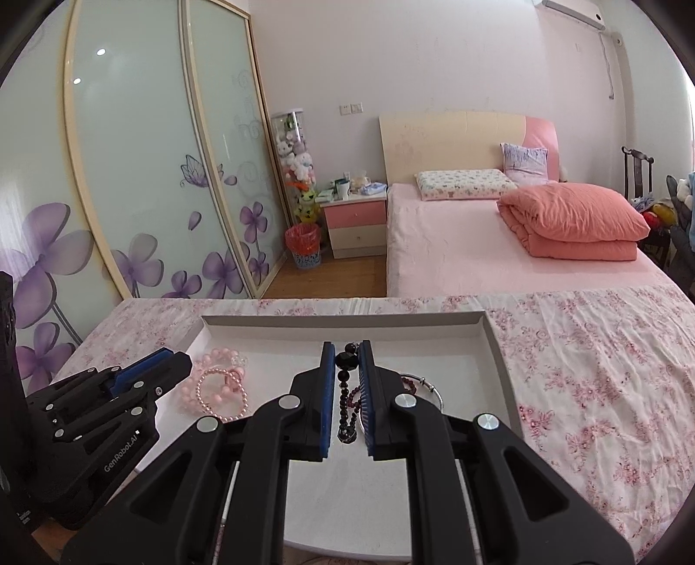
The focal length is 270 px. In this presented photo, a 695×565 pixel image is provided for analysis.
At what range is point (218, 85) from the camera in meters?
1.204

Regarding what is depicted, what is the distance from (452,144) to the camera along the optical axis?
67.04 inches

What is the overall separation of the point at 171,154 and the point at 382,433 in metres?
1.424

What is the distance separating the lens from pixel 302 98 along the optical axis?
5.703 ft

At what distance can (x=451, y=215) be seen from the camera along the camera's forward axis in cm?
131.3

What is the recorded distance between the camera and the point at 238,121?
1479mm

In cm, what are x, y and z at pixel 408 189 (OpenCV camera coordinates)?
(42.7, -64.6, 176.6)

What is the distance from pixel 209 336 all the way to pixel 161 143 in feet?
3.828

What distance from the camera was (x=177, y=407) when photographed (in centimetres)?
21.9

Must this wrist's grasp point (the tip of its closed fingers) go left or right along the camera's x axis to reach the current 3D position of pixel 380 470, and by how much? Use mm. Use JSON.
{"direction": "right", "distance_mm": 23}

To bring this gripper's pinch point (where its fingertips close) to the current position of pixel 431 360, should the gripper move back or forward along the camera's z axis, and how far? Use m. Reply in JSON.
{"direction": "forward", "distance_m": 0.105}

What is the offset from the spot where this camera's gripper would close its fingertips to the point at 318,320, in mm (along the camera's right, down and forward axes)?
(-30, 3, 145)

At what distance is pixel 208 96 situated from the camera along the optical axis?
1.139 m

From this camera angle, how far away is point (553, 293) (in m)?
0.276

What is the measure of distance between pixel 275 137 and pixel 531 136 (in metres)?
2.040

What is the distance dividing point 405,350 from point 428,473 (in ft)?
0.687

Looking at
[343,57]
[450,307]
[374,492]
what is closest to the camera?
[374,492]

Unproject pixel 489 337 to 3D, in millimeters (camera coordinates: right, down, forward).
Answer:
(130, 50, 216)

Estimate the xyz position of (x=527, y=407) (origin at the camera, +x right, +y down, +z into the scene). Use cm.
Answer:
(15.2, 10.6, 17.0)

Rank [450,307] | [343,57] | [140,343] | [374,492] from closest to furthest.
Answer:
[374,492]
[450,307]
[140,343]
[343,57]

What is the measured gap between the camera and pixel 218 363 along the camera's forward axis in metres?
0.262

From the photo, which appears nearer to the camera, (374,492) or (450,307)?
(374,492)

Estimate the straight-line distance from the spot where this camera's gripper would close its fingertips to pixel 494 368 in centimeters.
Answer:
14.5

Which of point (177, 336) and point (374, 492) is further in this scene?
point (177, 336)

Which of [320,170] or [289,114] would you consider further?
[320,170]

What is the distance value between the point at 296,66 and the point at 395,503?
94.22 inches

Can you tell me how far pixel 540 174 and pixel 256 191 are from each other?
2122 millimetres
